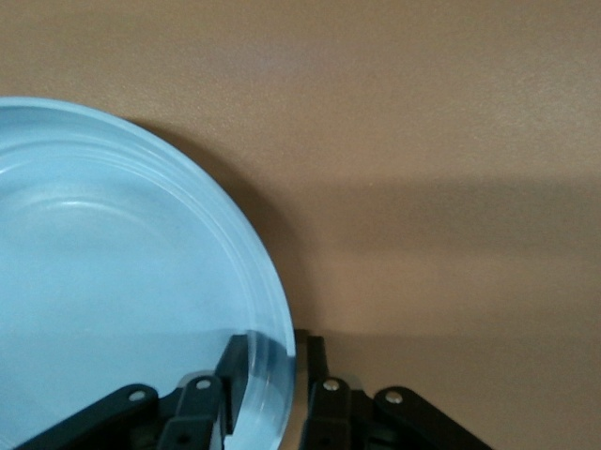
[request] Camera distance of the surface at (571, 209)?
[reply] 14.6 centimetres.
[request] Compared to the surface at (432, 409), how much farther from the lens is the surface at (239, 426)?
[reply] 5.4 centimetres.
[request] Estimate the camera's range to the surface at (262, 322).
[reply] 15.1 centimetres.
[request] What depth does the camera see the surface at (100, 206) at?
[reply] 15.3 centimetres.
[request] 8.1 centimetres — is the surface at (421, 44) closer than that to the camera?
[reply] Nope.
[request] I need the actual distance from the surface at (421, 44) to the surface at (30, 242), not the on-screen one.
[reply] 18.5 centimetres.
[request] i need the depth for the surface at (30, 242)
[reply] 15.9 centimetres.
